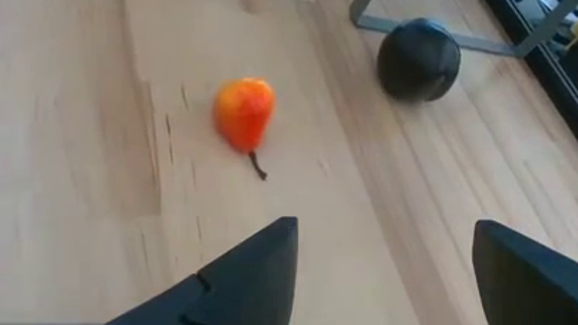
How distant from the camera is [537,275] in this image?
72 mm

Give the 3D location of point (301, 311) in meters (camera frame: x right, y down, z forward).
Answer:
(0.006, 0.064, 0.202)

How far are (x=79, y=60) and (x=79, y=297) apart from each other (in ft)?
0.369

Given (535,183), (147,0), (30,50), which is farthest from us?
(535,183)

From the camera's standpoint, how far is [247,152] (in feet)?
0.782

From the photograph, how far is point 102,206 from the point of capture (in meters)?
0.194

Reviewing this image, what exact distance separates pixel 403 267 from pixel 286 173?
0.078m

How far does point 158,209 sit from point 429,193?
0.159m

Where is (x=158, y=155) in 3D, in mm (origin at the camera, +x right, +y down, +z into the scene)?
(-57, -3, 218)

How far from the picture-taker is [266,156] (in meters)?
0.242

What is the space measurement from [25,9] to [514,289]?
9.54 inches

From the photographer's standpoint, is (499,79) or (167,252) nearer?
(167,252)

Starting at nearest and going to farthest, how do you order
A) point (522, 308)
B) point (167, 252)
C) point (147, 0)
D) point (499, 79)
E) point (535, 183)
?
point (522, 308)
point (167, 252)
point (147, 0)
point (535, 183)
point (499, 79)

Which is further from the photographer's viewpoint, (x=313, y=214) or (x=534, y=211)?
(x=534, y=211)

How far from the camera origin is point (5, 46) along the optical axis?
21.8 cm

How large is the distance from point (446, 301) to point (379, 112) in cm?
12.7

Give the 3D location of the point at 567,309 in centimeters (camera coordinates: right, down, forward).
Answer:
(4.1, 2.2, 6.4)

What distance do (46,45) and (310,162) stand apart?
0.135m

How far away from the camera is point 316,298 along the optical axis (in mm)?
208

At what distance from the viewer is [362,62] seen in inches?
12.78

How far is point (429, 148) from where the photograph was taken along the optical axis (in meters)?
0.303

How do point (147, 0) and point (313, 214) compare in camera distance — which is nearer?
point (313, 214)

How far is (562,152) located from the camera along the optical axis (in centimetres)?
38.2
